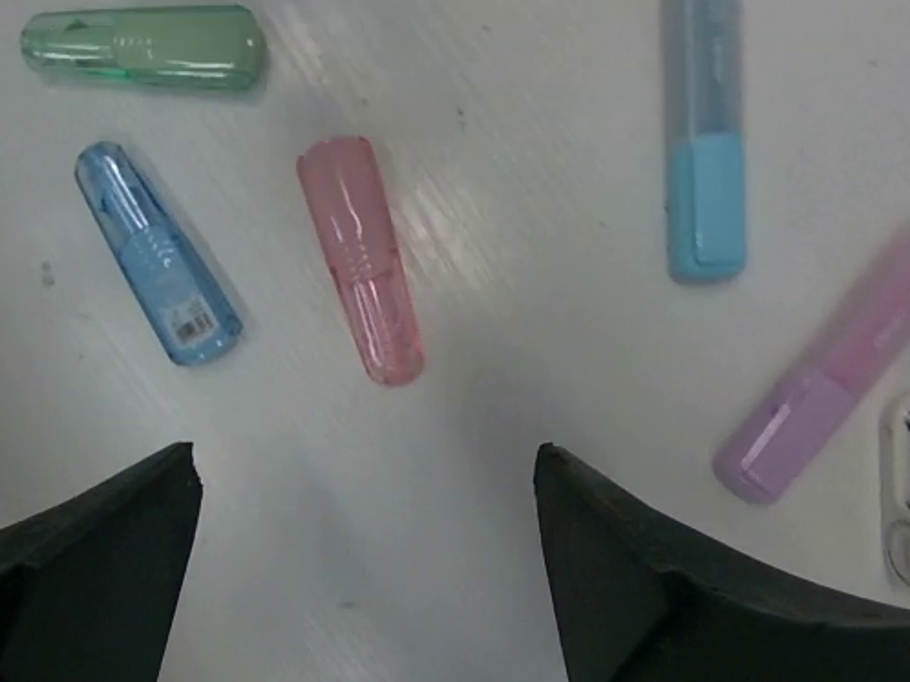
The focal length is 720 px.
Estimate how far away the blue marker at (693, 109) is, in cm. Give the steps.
Real size ≈ 2.3 cm
Endpoints: (666, 110), (740, 108)
Size in pixels = √((740 − 666)² + (110 − 108)²) = 74 px
Distance = focal length × real size ÷ size in pixels = 720 × 2.3 ÷ 74 = 22.4 cm
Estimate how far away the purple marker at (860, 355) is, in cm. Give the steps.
Real size ≈ 2.3 cm
Endpoints: (825, 326), (881, 372)
Size in pixels = √((881 − 825)² + (372 − 326)²) = 72 px
Distance = focal length × real size ÷ size in pixels = 720 × 2.3 ÷ 72 = 23.0 cm
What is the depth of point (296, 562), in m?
0.260
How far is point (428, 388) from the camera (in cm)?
25.3
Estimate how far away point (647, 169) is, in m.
0.244
